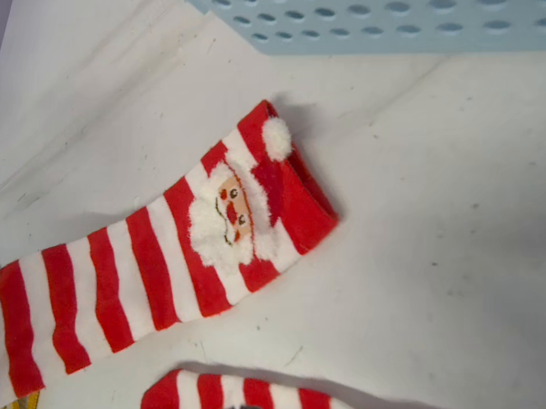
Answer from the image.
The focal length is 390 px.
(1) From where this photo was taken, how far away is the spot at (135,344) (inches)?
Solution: 9.3 inches.
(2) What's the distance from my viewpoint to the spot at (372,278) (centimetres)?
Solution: 17.2 centimetres.
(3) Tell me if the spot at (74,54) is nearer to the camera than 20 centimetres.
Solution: No.
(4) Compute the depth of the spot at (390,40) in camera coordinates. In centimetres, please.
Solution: 17.5 centimetres.
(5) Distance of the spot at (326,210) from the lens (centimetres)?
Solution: 18.5 centimetres.
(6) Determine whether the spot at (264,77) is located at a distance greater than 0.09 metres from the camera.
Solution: Yes.
